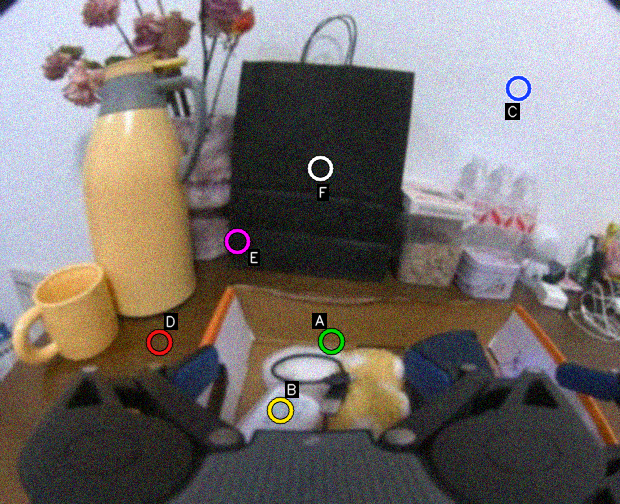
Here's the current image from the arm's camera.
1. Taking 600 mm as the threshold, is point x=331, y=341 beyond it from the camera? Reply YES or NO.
NO.
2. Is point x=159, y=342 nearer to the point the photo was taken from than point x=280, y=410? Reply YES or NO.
NO.
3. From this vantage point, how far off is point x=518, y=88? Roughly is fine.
419 mm.
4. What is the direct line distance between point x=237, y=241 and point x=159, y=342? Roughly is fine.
211 mm.
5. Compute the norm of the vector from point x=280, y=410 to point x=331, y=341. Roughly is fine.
151 mm.
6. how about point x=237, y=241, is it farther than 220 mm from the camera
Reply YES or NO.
YES.
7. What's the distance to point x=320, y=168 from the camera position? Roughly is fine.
421 mm.
